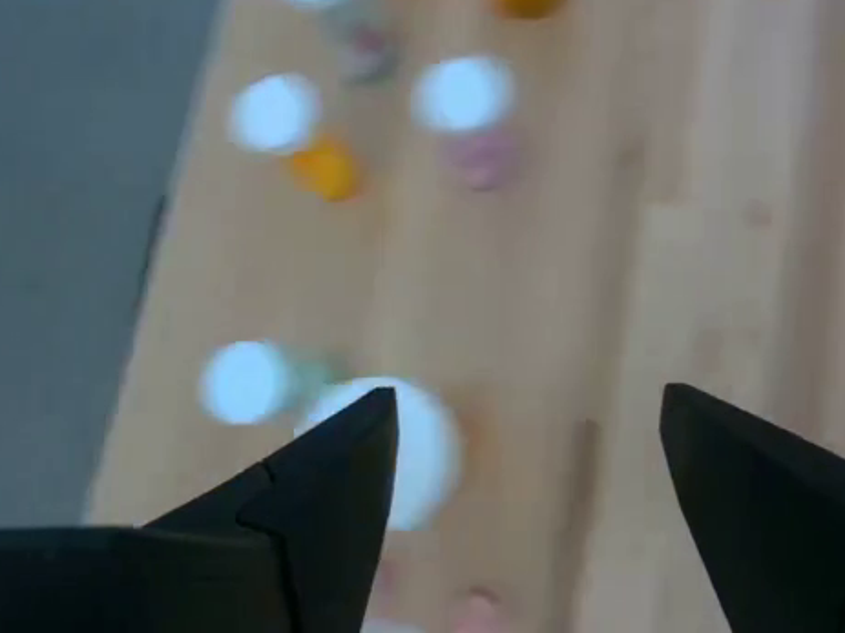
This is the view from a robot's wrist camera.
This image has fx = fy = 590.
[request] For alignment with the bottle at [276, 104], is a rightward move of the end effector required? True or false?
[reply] false
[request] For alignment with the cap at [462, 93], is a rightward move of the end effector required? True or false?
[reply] false
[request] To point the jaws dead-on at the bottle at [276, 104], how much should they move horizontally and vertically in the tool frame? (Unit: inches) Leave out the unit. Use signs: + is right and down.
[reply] [-3.0, -2.1]
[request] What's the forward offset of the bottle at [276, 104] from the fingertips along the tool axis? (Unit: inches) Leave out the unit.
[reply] 4.3
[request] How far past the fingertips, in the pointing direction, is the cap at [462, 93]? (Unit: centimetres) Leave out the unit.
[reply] 10.6
